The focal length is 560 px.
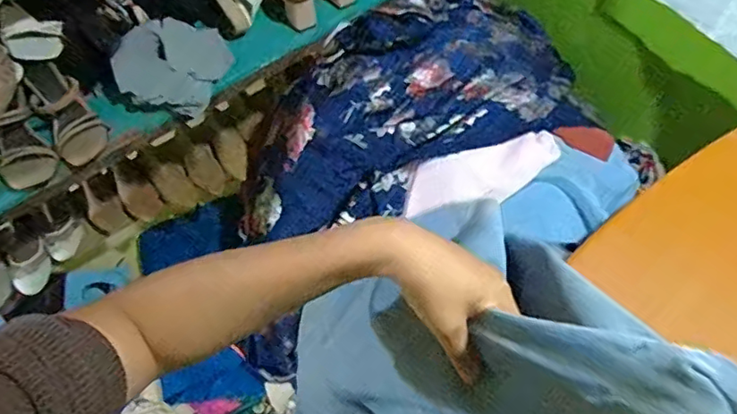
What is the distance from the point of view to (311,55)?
1.09m

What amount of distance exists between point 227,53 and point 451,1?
0.51 m

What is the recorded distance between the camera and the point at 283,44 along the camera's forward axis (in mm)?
1062

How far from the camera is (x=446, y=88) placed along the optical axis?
3.331ft

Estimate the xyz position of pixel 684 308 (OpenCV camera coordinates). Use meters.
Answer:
(0.412, 0.132, 0.744)

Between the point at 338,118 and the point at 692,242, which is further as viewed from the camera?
the point at 338,118

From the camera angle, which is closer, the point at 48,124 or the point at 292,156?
the point at 48,124

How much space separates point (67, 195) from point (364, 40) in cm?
71.1

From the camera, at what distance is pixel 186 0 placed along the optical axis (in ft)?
3.69

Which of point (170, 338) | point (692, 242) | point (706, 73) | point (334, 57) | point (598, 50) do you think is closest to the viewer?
point (170, 338)

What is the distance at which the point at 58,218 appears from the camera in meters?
1.19

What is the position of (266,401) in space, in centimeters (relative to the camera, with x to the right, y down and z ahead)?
(-23.4, 44.5, 125.5)

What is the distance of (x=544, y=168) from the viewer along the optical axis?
0.88 meters

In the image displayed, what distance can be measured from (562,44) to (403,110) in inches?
22.82

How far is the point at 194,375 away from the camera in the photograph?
1.29 metres

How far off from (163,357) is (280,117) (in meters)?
0.84

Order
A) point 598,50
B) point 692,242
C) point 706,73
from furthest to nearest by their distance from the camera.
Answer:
point 598,50, point 706,73, point 692,242

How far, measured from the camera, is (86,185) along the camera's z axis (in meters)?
1.19

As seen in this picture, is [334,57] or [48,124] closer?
[48,124]

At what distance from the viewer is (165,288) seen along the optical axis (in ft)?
1.19

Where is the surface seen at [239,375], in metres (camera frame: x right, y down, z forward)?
(-0.304, 0.394, 1.290)

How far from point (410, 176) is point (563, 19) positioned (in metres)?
0.64

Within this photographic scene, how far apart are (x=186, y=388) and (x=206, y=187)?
1.582 feet
